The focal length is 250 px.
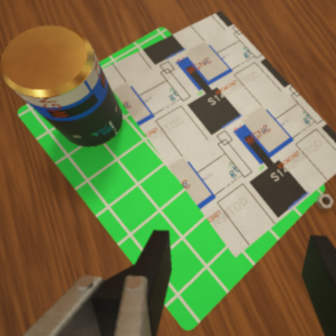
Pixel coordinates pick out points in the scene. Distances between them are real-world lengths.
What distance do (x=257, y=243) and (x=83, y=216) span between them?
197 millimetres

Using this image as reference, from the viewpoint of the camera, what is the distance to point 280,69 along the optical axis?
33.9 cm

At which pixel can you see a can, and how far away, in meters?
(62,83), 0.217 meters

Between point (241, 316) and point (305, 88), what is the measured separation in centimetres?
30.7

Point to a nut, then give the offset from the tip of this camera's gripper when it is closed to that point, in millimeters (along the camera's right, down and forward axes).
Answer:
(327, 199), offset (163, 1, 167)

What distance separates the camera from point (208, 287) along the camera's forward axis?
25.8 cm

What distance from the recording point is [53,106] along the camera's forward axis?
9.14 inches

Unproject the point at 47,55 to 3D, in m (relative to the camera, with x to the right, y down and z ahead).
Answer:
(-0.096, -0.093, 0.227)

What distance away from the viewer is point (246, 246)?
0.27m

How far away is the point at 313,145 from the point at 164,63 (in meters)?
0.23

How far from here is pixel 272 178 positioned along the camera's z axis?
0.29 meters

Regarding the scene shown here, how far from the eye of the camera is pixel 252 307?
0.816ft

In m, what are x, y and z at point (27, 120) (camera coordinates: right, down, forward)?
(-0.166, -0.057, 0.337)

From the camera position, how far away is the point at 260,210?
27.7 cm

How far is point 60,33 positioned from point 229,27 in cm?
24.8

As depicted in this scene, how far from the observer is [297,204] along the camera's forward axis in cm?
27.6
